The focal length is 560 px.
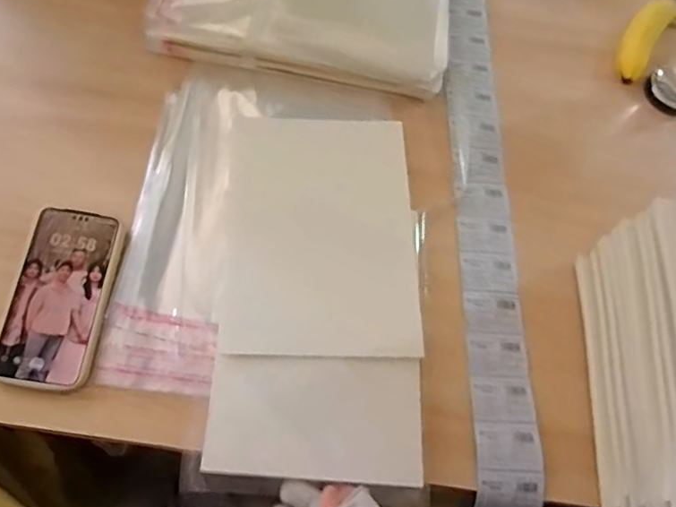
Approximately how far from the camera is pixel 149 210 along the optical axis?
545 mm

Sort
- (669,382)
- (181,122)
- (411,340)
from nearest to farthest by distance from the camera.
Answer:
1. (669,382)
2. (411,340)
3. (181,122)

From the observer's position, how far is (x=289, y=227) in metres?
0.553

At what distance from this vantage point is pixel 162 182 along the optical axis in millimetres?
558

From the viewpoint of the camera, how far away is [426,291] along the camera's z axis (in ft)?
1.829

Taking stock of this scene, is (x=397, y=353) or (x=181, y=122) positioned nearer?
(x=397, y=353)

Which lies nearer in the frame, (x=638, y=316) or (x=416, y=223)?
(x=638, y=316)

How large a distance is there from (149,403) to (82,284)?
12.5 centimetres

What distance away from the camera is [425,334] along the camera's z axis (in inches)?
21.34

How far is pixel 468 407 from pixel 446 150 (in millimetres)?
270

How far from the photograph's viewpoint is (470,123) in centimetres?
63.6

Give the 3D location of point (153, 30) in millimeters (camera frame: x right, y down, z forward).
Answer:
(-198, -240, 584)

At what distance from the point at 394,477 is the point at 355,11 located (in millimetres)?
488

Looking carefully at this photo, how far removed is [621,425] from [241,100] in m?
0.481

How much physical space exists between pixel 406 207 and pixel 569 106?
297 mm

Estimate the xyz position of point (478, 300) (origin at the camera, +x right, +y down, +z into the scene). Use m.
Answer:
(0.139, 0.047, 0.571)

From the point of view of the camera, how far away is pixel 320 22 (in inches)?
24.57

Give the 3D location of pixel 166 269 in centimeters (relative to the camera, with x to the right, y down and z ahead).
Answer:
(-16.2, 1.5, 52.0)

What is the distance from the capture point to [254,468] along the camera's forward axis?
0.468m

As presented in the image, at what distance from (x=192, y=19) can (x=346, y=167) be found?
0.759 ft

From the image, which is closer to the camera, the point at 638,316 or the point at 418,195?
the point at 638,316

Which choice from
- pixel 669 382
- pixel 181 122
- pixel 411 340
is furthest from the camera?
pixel 181 122

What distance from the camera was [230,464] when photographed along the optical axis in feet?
1.539
